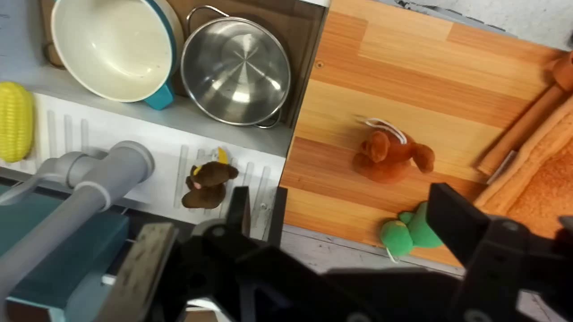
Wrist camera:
Between the dark brown plush at (207, 184) and the steel pot at (237, 71), the one closer to the camera is the dark brown plush.
Between the surface at (244, 59) and the surface at (336, 281), the greater distance from the camera belongs to the surface at (244, 59).
The range from the camera to the green plush at (412, 235) is 35 centimeters.
